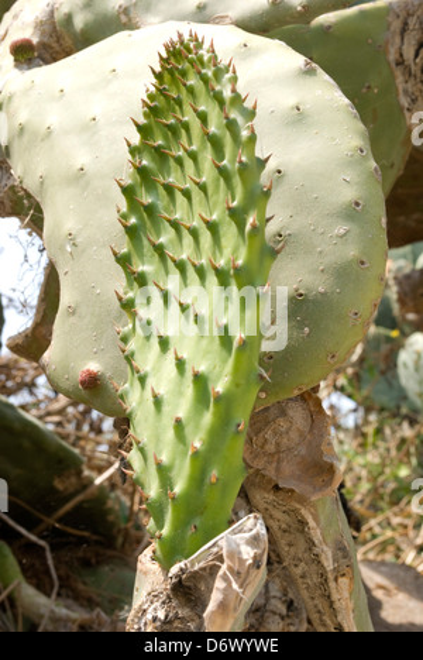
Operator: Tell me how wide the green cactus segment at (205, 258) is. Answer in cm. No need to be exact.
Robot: 5
